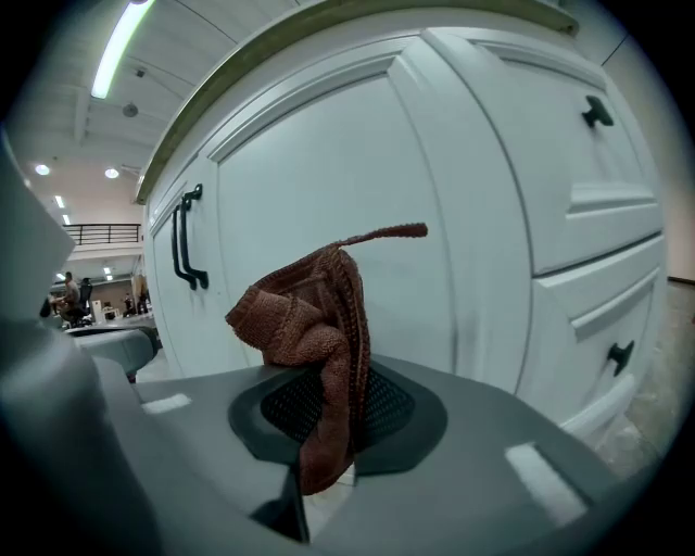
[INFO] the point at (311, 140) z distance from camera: 0.102 m
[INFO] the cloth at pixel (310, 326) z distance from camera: 0.082 m
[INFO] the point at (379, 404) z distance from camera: 0.067 m
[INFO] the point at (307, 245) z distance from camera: 0.111 m
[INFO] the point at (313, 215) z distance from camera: 0.108 m
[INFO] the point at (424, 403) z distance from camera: 0.047 m
